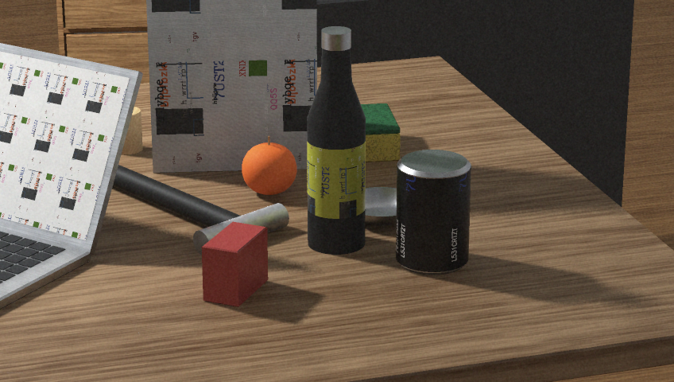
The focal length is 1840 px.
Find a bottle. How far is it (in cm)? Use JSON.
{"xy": [336, 153], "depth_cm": 185.2}
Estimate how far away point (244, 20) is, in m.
2.053
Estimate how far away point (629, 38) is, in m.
3.297
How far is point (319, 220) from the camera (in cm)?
188.4
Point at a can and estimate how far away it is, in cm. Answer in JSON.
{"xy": [432, 212], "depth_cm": 181.5}
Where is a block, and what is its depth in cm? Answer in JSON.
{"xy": [234, 263], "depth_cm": 175.7}
